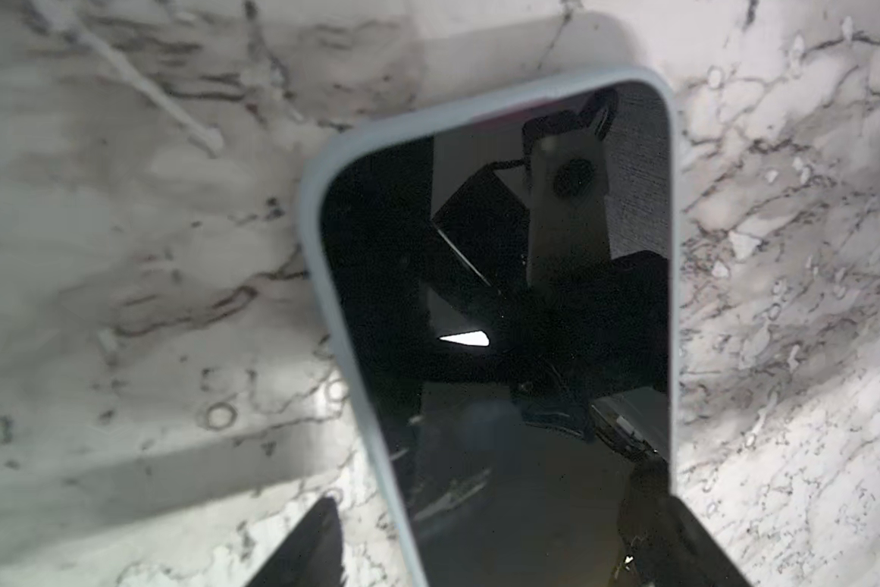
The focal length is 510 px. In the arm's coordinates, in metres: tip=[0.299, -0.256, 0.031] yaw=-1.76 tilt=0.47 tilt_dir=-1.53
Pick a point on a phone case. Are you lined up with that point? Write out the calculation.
Phone case: at (310, 239)
Spot straight below the gripper: (456, 473)
Offset right in the picture ≈ -0.023 m
Offset up in the picture ≈ 0.053 m
Picture right, in the arm's axes = (cos(yaw), sin(yaw)) = (cos(-1.76), sin(-1.76)) = (-0.188, -0.982)
Picture up, in the arm's axes = (-sin(yaw), cos(yaw)) = (0.982, -0.188)
Move = offset right * picture right + offset up * picture up = -0.023 * (-0.188, -0.982) + 0.053 * (0.982, -0.188) = (0.056, 0.013) m
New position = tip + move = (0.299, -0.256) + (0.056, 0.013) = (0.355, -0.243) m
Distance to move = sqrt(0.056^2 + 0.013^2) = 0.057 m
Lined up (within 0.02 m)? 0.057 >= 0.02, so no
